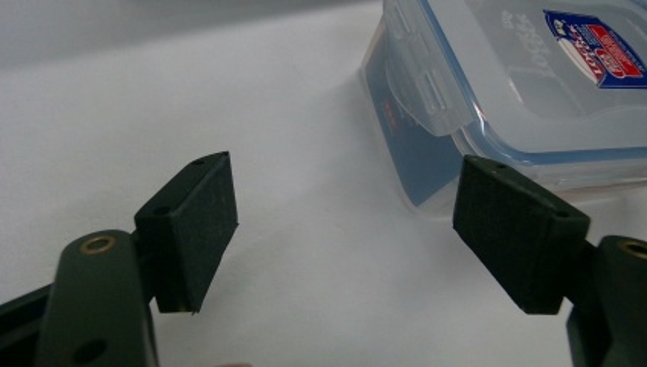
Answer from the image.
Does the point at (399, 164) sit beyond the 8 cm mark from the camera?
yes
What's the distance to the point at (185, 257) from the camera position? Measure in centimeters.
7.5 cm
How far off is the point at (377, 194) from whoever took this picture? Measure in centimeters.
17.4 cm
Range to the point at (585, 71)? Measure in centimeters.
15.5 cm
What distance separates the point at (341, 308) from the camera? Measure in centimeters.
14.1 cm
